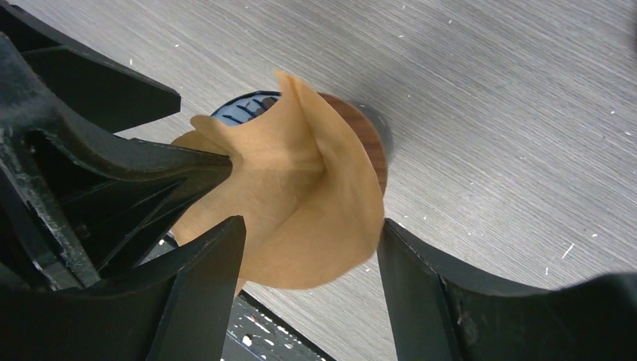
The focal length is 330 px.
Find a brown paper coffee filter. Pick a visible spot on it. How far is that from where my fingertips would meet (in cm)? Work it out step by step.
Where the fingertips would meet: at (308, 224), depth ~ 14.9 cm
Brown paper coffee filter: at (301, 188), depth ~ 15.8 cm
Forward = object depth - fingertip depth = 15.8 - 14.9 = 0.9 cm
Right of the fingertips ~ -0.3 cm
Down from the fingertips ~ -1.6 cm
Straight-line distance = sqrt(forward**2 + right**2 + down**2) = sqrt(0.9**2 + (-0.3)**2 + (-1.6)**2) = 1.9 cm
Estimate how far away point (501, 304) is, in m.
0.051
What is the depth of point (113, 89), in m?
0.146
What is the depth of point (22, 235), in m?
0.086
